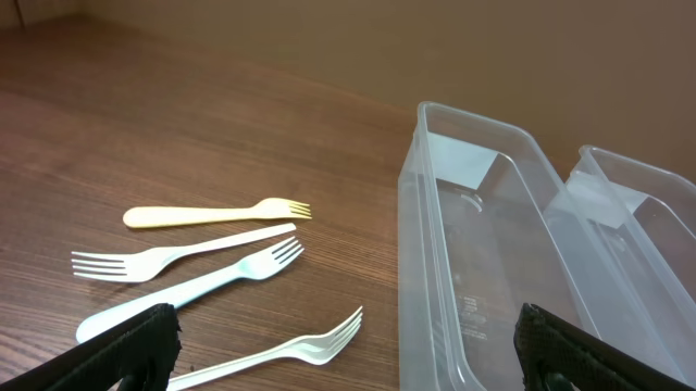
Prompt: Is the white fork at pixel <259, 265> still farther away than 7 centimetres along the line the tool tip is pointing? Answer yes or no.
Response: Yes

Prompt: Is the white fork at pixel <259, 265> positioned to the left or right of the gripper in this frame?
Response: Left, as far as I can tell.

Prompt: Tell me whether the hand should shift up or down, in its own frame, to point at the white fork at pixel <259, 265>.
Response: The gripper should go down.

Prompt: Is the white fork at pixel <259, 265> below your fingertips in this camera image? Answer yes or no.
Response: No.

